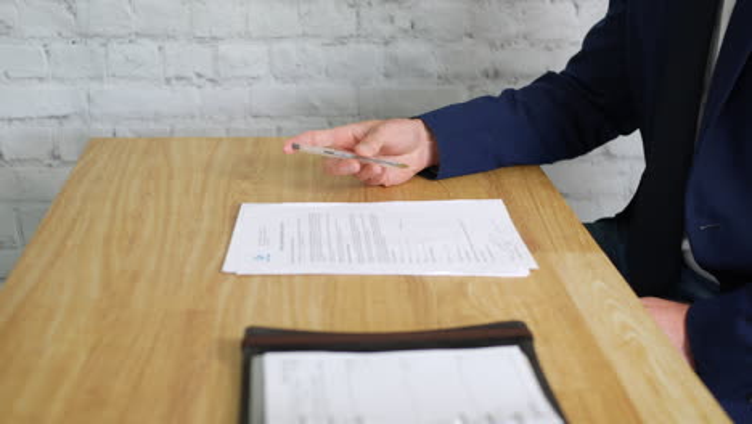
1. How far into the scene is the silver pen, counting from the camera? A rough figure will do.
123cm
2. How big is the silver pen along its longest side? A rough figure will do.
13cm
